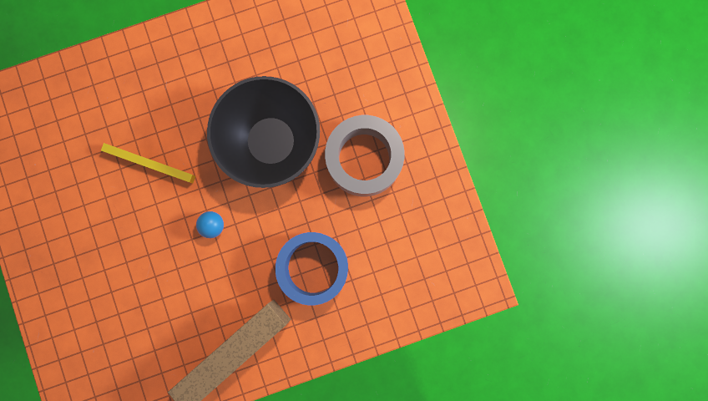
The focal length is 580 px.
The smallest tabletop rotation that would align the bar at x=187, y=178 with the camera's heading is 71 deg.
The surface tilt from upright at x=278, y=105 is 39 deg.
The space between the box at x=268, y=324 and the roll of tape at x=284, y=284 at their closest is 1.0 inches.
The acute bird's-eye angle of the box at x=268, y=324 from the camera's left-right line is 41 deg.
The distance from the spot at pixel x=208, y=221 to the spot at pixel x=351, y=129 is 9.7 inches.
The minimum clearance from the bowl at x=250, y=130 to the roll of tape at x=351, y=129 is 0.5 inches.
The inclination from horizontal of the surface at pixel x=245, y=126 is 47 deg.
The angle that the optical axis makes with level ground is 85 deg.
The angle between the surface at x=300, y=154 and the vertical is 36 deg.
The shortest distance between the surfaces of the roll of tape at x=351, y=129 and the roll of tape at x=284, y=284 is 2.8 inches.
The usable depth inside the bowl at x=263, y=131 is 2.8 inches.
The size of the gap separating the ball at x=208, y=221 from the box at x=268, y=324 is 4.9 inches.
